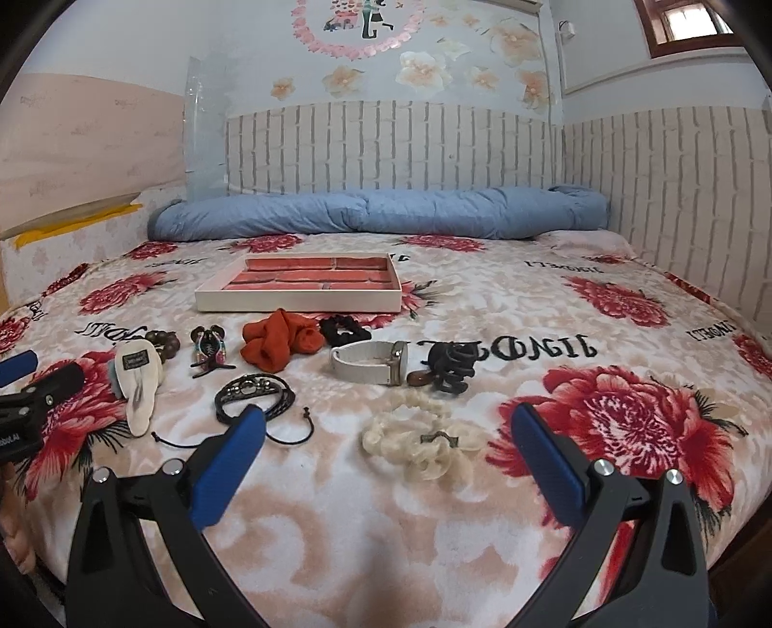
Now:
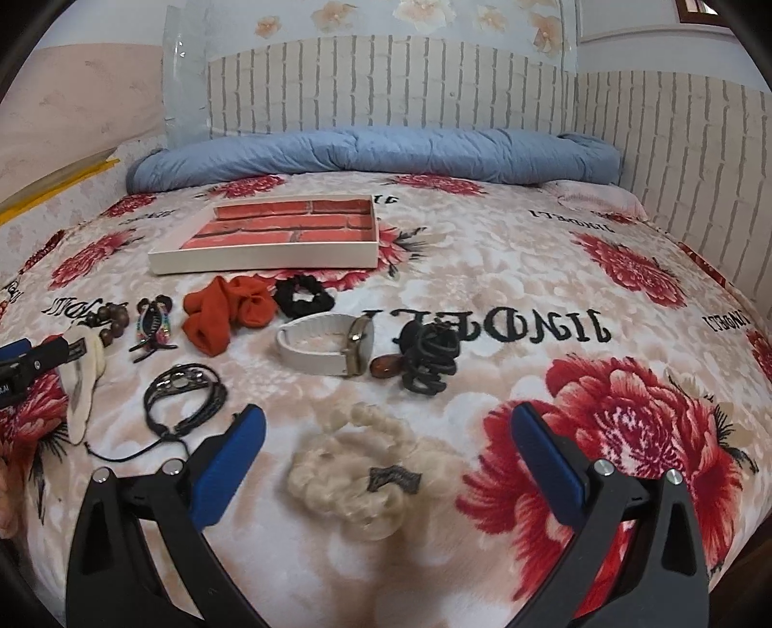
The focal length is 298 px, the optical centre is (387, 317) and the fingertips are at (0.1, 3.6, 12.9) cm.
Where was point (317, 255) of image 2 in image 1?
[349, 300]
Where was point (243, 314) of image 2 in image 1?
[300, 341]
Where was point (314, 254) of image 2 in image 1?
[346, 299]
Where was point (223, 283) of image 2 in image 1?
[284, 314]
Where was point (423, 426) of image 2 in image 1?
[454, 411]
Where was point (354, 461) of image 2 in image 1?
[408, 432]
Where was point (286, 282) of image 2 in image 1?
[328, 321]
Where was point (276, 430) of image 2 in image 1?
[340, 418]
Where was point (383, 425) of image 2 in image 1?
[427, 406]
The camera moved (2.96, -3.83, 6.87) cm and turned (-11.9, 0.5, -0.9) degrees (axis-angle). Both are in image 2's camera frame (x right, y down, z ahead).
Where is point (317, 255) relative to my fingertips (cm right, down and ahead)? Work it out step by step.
Match in image 1: (349, 300)
Lens distortion: too large to triangulate
Depth ≈ 34.3 cm
Right of the camera ≈ -8.3 cm
Down from the camera ≈ -7.3 cm
From the fingertips = (right, down, depth) − fingertips = (-8.3, -7.3, 34.3) − (0.1, 3.6, 12.9) = (-8.4, -10.9, 21.4) cm
Between the fingers? no
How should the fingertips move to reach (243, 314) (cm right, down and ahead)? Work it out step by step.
Match in image 1: (300, 341)
Lens distortion: too large to triangulate
Depth ≈ 23.8 cm
Right of the camera ≈ -12.5 cm
Down from the camera ≈ -0.2 cm
From the fingertips = (right, down, depth) − fingertips = (-12.5, -0.2, 23.8) − (0.1, 3.6, 12.9) = (-12.6, -3.8, 10.9) cm
Between the fingers? no
